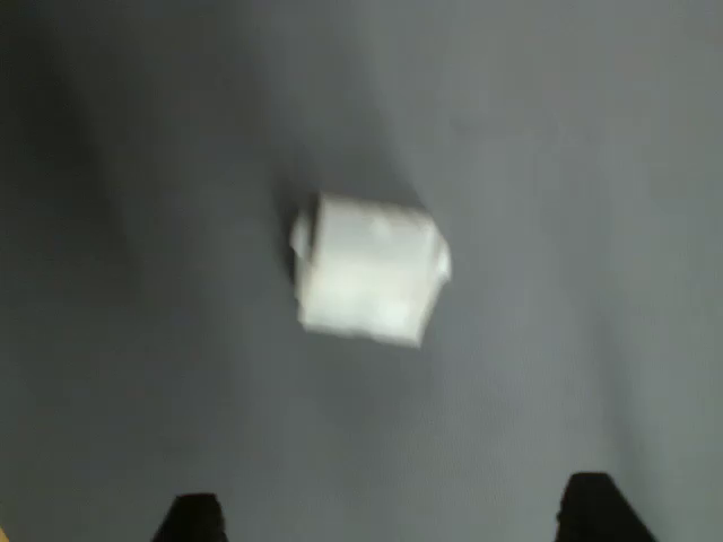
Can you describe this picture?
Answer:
A small, blurry, pale blocky object sits on a plain grey surface, with two dark gripper tips showing at the bottom edge.
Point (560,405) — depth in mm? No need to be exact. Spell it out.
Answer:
One hundred eighty-seven millimetres
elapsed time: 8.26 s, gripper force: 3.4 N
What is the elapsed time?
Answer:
8.26 s
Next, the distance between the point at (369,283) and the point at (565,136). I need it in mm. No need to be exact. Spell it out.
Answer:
Fifty-seven millimetres
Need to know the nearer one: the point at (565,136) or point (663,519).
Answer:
The point at (565,136)
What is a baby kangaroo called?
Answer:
A joey
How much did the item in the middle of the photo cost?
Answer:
The photo doesn't show what it cost.
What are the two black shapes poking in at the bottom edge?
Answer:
Most likely the gripper's fingertips
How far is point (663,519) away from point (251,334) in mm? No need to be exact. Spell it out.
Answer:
One hundred thirty-five millimetres
